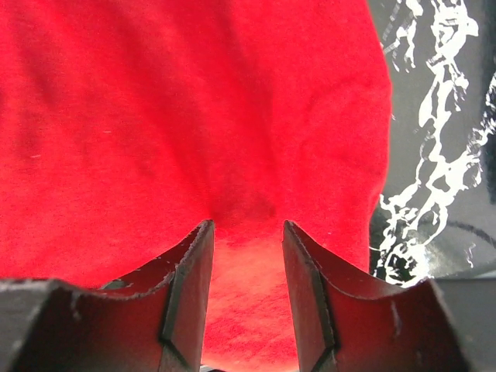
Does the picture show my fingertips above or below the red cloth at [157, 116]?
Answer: Below.
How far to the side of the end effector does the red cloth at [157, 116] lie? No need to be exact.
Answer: Left by 4cm.
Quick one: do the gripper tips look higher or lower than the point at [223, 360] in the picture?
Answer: Higher.
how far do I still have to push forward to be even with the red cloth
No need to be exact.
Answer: 3cm.
